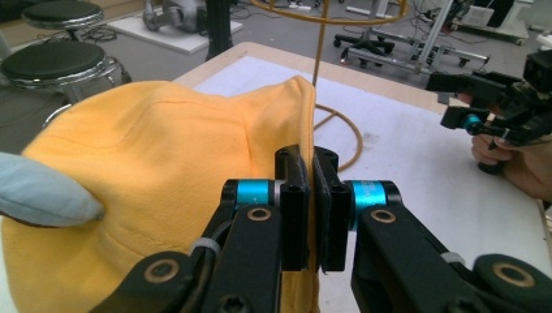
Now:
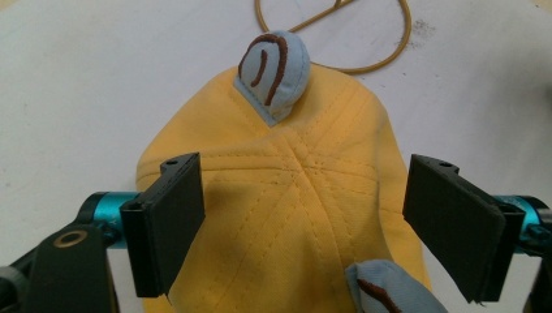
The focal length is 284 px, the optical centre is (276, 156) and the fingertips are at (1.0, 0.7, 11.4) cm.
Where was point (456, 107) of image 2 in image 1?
[411, 184]
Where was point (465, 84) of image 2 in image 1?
[411, 168]
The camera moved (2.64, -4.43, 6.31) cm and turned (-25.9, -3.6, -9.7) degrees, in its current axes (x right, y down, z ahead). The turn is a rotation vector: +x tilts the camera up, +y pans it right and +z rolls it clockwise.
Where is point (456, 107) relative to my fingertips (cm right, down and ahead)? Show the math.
In image 1: (411, 184)
Lens distortion: small
With the camera's turn undone = (411, 184) rotated by (25.9, 3.6, 9.7) degrees = (444, 77)
Disparity in y = 77 - 107 = -30 px
Pixels from centre = 77 - 156 = -79 px
Depth = (focal length × move down - pixels from centre × move ahead) / disparity = (284 × (-4.43) - (-79) × 6.31) / (-30) = (-1258.12 - (-498.49)) / (-30) = -759.63 / (-30) = 25.3 cm
Right of the camera ≈ 16.2 cm
Down from the camera ≈ -4.4 cm
From the fingertips = (right, down, depth) - fingertips = (16.2, -4.4, 25.3) - (1.0, 0.7, 11.4) = (15.2, -5.1, 13.9) cm
Between the fingers? no
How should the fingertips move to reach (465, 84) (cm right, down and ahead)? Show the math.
In image 1: (411, 168)
Lens distortion: small, but there's too little parallax to triangulate reliably
Estimated depth ≈ 27.2 cm
Right of the camera ≈ 18.4 cm
Down from the camera ≈ -7.0 cm
From the fingertips = (right, down, depth) - fingertips = (18.4, -7.0, 27.2) - (1.0, 0.7, 11.4) = (17.4, -7.7, 15.8) cm
Between the fingers? no
